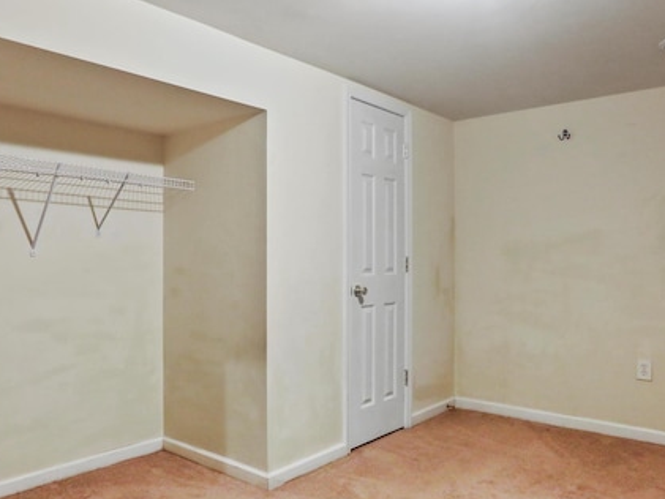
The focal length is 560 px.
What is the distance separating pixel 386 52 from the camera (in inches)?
112

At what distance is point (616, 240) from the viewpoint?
3.71m

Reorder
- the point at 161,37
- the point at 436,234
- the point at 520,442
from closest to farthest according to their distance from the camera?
the point at 161,37 → the point at 520,442 → the point at 436,234

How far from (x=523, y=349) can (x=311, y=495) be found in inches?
80.6

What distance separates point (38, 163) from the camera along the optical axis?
102 inches

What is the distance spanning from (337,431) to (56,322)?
1.64 meters

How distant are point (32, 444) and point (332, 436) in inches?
61.2

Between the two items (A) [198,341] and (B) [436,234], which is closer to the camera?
(A) [198,341]

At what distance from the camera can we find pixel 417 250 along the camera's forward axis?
395 cm

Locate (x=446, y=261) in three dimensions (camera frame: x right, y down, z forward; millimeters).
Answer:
(854, 86, 4282)

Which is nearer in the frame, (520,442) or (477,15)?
(477,15)

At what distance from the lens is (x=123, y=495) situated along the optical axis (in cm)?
266

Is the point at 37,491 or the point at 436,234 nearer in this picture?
the point at 37,491

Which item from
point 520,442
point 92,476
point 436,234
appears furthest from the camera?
point 436,234

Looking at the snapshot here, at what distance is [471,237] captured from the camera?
432 cm

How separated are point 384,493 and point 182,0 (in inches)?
94.6

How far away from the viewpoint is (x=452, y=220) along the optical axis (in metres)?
4.38

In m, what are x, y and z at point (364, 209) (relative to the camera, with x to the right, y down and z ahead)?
(0.19, -0.25, 3.45)

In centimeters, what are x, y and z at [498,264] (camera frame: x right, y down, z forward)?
(122, 11, 420)

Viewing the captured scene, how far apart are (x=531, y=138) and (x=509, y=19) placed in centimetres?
169

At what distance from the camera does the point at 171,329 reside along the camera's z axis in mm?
3294

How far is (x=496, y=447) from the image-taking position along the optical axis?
3435 mm

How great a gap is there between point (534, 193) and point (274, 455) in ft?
8.33
